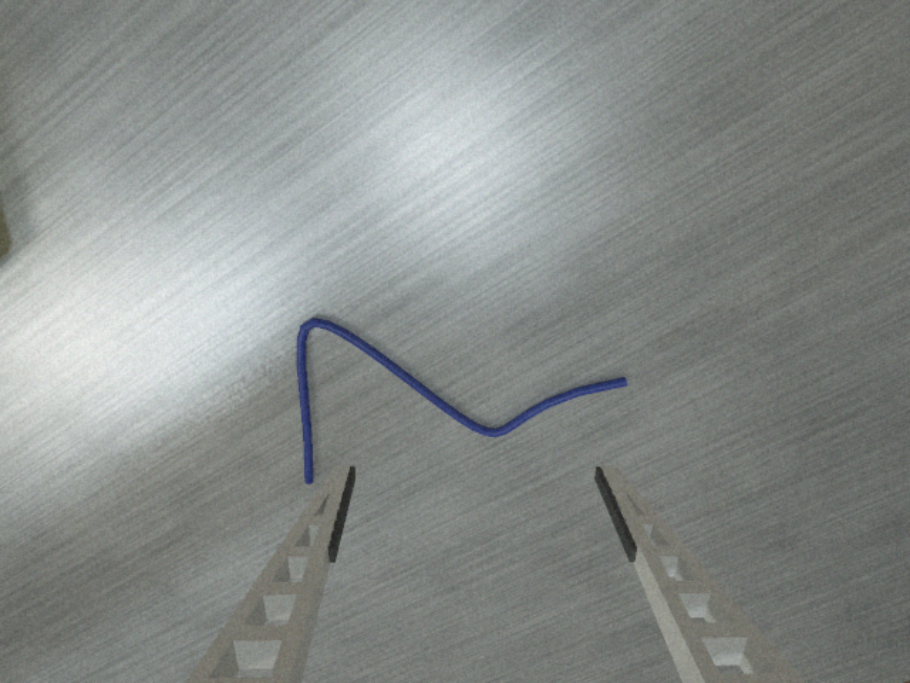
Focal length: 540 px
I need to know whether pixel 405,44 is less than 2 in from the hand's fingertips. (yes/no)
no
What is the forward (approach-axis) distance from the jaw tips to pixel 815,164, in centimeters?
4.1 cm
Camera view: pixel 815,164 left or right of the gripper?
right
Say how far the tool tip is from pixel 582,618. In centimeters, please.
14.0 cm
